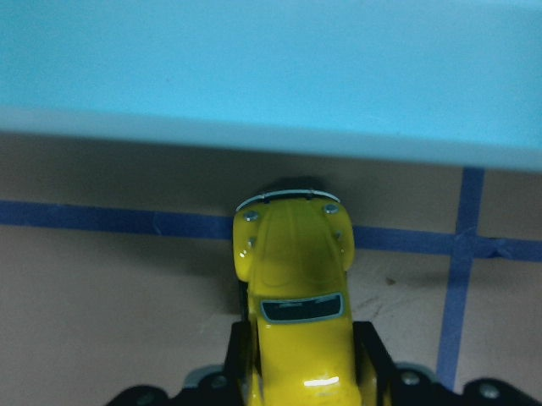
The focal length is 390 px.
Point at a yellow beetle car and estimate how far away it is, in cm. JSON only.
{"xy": [292, 234], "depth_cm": 15.1}
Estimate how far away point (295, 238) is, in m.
0.150
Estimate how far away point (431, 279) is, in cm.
18.0
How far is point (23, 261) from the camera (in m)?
0.164
